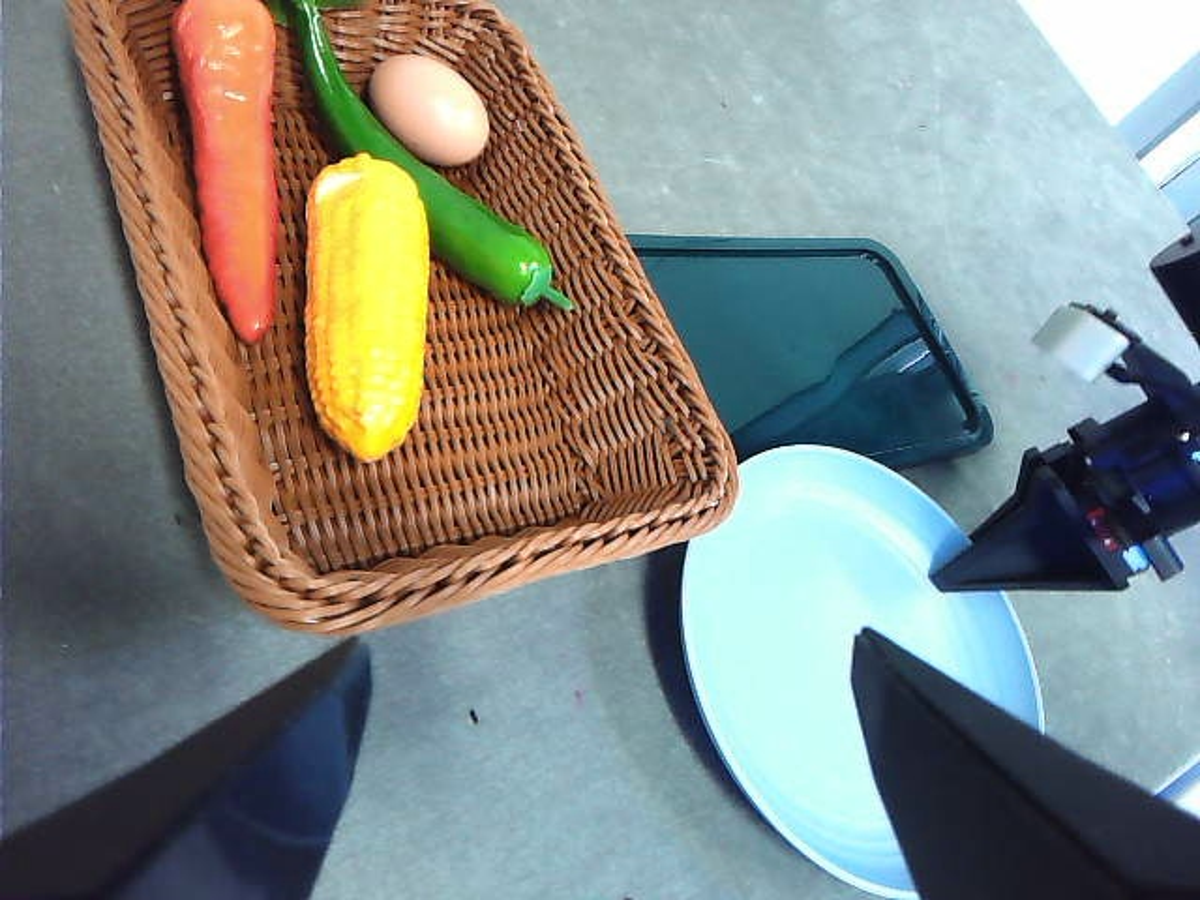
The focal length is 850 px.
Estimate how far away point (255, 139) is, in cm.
33.2
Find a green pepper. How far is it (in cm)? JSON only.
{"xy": [434, 186], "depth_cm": 37.9}
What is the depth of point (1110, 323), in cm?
37.9
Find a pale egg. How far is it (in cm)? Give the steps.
Pixel: (426, 107)
Edges: (380, 62), (480, 154)
Span in pixels = sqrt((480 - 380)^2 + (154 - 62)^2) = 136 px
True span ≈ 6.0 cm
Depth = focal length * true span / span in pixels = 850 * 6.0 / 136 = 37.5 cm
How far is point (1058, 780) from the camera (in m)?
0.080
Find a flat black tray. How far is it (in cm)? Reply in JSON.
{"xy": [809, 347], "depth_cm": 50.7}
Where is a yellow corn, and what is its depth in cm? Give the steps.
Pixel: (366, 300)
Edges: (306, 307), (426, 309)
Span in pixels = sqrt((426 - 306)^2 + (309 - 307)^2) = 120 px
True span ≈ 4.3 cm
Depth = focal length * true span / span in pixels = 850 * 4.3 / 120 = 30.5 cm
